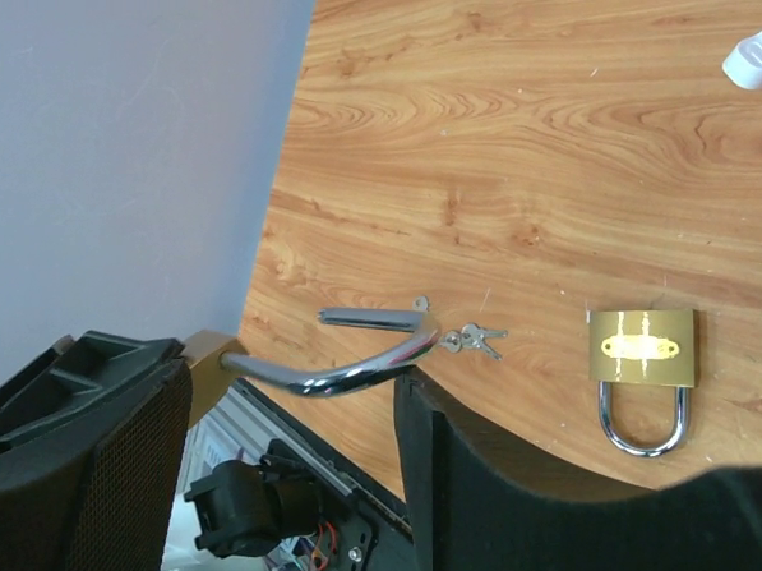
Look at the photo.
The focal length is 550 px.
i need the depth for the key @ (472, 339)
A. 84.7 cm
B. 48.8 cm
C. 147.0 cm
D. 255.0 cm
B
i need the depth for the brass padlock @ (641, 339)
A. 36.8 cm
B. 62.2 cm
A
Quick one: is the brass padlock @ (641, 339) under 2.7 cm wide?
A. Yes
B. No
B
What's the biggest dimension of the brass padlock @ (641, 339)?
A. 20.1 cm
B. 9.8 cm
B
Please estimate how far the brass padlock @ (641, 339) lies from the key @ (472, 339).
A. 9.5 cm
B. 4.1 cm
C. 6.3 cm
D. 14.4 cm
D
